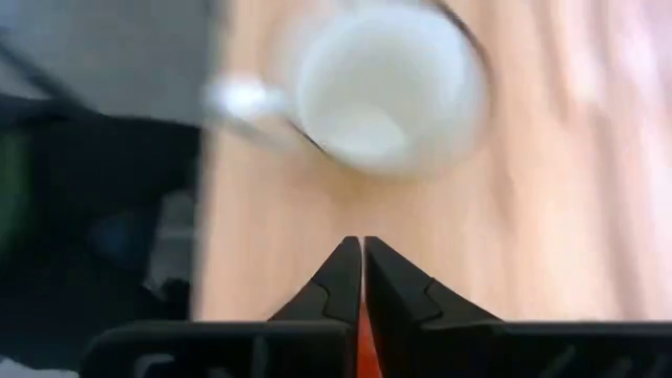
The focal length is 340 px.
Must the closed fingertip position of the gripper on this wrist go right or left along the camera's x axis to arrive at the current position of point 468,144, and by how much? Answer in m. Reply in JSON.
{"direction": "right", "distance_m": 0.160}

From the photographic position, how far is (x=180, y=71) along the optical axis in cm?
116.6

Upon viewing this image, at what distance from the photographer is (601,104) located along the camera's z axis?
1.422ft

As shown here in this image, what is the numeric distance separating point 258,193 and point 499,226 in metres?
0.296

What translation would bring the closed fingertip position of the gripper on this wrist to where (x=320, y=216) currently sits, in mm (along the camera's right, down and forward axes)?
(-20, 1, 144)

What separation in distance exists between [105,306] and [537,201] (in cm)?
67.5

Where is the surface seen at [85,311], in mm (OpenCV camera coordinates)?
(-413, 202, 561)

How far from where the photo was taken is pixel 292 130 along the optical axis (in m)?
0.267

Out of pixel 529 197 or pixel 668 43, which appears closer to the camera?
pixel 529 197

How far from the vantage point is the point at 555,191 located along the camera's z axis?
1.348 feet

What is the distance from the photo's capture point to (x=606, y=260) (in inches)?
15.53

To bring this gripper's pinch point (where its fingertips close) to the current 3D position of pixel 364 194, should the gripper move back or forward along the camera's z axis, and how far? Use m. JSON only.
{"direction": "forward", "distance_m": 0.148}

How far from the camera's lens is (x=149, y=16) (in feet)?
3.981

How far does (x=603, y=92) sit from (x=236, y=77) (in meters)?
0.461

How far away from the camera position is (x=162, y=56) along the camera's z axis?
1.180m

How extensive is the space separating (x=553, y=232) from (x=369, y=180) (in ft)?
0.924

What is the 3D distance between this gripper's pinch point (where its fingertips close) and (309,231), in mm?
145

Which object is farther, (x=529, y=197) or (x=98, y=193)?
(x=98, y=193)

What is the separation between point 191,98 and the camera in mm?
1143

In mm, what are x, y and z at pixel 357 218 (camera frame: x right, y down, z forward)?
(18, 21, 253)

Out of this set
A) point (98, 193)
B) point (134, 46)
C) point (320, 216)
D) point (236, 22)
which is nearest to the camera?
point (320, 216)

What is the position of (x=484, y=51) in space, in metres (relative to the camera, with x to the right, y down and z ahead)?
(0.202, -0.185, 0.448)

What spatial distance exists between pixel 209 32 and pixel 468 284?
1200mm

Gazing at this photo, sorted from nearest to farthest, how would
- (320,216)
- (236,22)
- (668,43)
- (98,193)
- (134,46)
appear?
(320,216) → (236,22) → (668,43) → (98,193) → (134,46)

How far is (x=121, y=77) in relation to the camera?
1.165 meters

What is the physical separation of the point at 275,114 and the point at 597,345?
0.841 feet

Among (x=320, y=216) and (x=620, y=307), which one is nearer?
(x=320, y=216)
